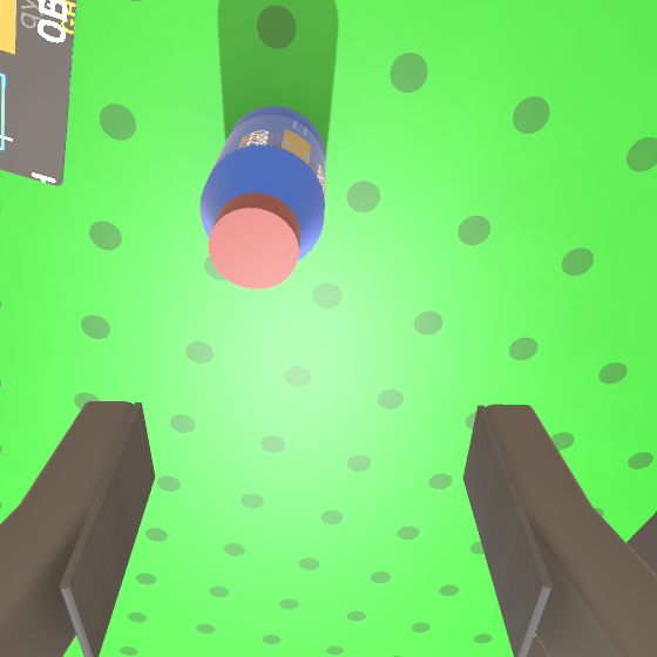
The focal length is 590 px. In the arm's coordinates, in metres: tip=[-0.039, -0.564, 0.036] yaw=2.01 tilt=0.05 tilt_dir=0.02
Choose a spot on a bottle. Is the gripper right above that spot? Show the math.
Bottle: at (265, 197)
Spot straight below the gripper: (320, 197)
Error right in the image ≈ -0.018 m
Error up in the image ≈ 0.006 m
Image right, in the arm's axes = (cos(yaw), sin(yaw)) = (cos(2.01), sin(2.01)) = (-0.425, 0.905)
Image up, in the arm's axes = (-sin(yaw), cos(yaw)) = (-0.905, -0.425)
Move = error right · image right + error up · image up = -0.018 · (-0.425, 0.905) + 0.006 · (-0.905, -0.425) = (0.002, -0.019) m
New position = tip + move = (-0.039, -0.564) + (0.002, -0.019) = (-0.037, -0.583) m
Length of the move = √(0.002² + (-0.019)²) = 0.019 m
Lined up (within 0.02 m)? 0.019 < 0.02, so yes
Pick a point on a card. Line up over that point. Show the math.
Card: at (35, 86)
Spot straight below the gripper: (320, 197)
Error right in the image ≈ -0.125 m
Error up in the image ≈ 0.020 m
Image right, in the arm's axes = (cos(yaw), sin(yaw)) = (cos(2.01), sin(2.01)) = (-0.425, 0.905)
Image up, in the arm's axes = (-sin(yaw), cos(yaw)) = (-0.905, -0.425)
Move = error right · image right + error up · image up = -0.125 · (-0.425, 0.905) + 0.020 · (-0.905, -0.425) = (0.035, -0.122) m
New position = tip + move = (-0.039, -0.564) + (0.035, -0.122) = (-0.004, -0.686) m
Length of the move = √(0.035² + (-0.122)²) = 0.127 m
Lined up to begin with (within 0.02 m)? 0.127 ≥ 0.02, so no
